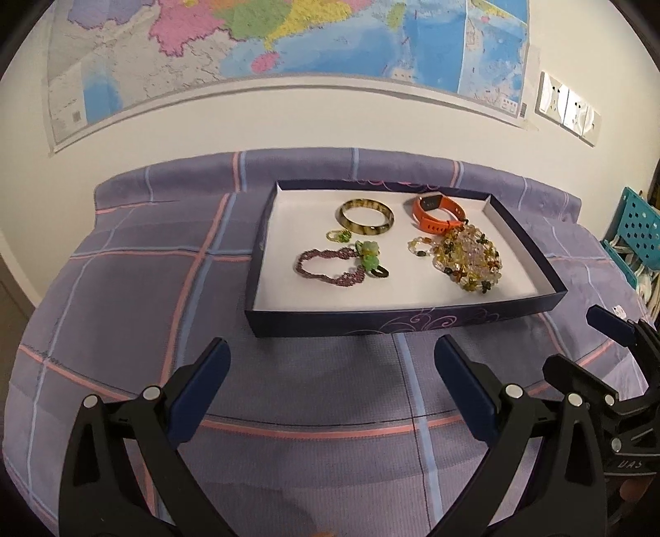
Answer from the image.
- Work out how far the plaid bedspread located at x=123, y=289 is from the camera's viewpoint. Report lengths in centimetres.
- Estimated at 18.4 centimetres.
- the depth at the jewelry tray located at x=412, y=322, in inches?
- I'd estimate 6.7 inches.
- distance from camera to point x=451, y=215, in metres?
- Around 0.296 metres.
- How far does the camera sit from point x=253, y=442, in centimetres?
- 11.8 centimetres, roughly.
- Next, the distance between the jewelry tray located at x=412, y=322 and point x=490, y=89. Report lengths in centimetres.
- The distance is about 38.4 centimetres.
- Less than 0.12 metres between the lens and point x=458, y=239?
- no
